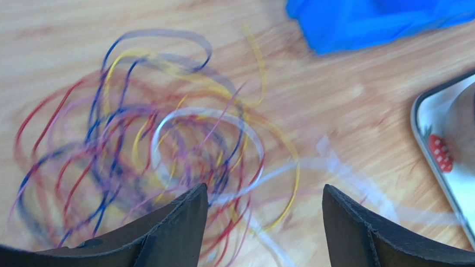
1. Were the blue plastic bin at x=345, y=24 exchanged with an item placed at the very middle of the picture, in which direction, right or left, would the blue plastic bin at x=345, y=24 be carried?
left
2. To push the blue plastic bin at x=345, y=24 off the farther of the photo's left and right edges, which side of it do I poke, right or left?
right
